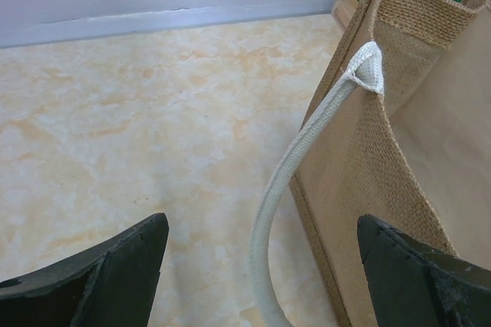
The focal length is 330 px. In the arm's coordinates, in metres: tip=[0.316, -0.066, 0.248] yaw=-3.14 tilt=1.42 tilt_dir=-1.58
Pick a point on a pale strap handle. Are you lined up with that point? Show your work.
Pale strap handle: at (363, 73)
Spot straight below the gripper: (252, 280)
Gap right in the picture ≈ 0.049 m
Gap up in the picture ≈ 0.073 m
Picture right, in the arm's axes = (cos(yaw), sin(yaw)) = (cos(-3.14), sin(-3.14)) = (-1.000, -0.002)
Picture up, in the arm's axes = (-sin(yaw), cos(yaw)) = (0.002, -1.000)
Move = gap right × picture right + gap up × picture up = 0.049 × (-1.000, -0.002) + 0.073 × (0.002, -1.000) = (-0.049, -0.073) m
Target = tip + move = (0.316, -0.066) + (-0.049, -0.073) = (0.267, -0.139) m
Length of the move = √((-0.049)² + (-0.073)²) = 0.088 m
Lined up (within 0.02 m)? 0.088 ≥ 0.02, so no
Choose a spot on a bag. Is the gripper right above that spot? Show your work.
Bag: at (425, 158)
Spot straight below the gripper: (252, 280)
Gap right in the picture ≈ 0.199 m
Gap up in the picture ≈ 0.158 m
Picture right, in the arm's axes = (cos(yaw), sin(yaw)) = (cos(-3.14), sin(-3.14)) = (-1.000, -0.002)
Picture up, in the arm's axes = (-sin(yaw), cos(yaw)) = (0.002, -1.000)
Move = gap right × picture right + gap up × picture up = 0.199 × (-1.000, -0.002) + 0.158 × (0.002, -1.000) = (-0.199, -0.158) m
Target = tip + move = (0.316, -0.066) + (-0.199, -0.158) = (0.117, -0.224) m
Length of the move = √((-0.199)² + (-0.158)²) = 0.254 m
Lined up (within 0.02 m)? 0.254 ≥ 0.02, so no
